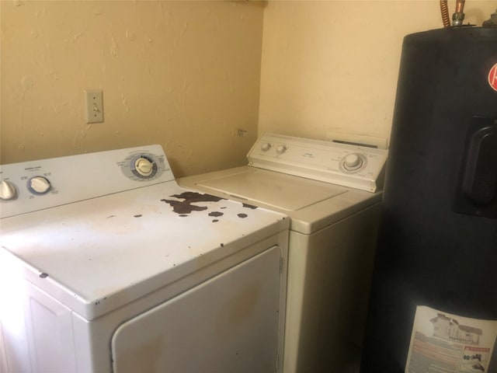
How long do you think the washer lid at (271, 189) is, in m?
0.53
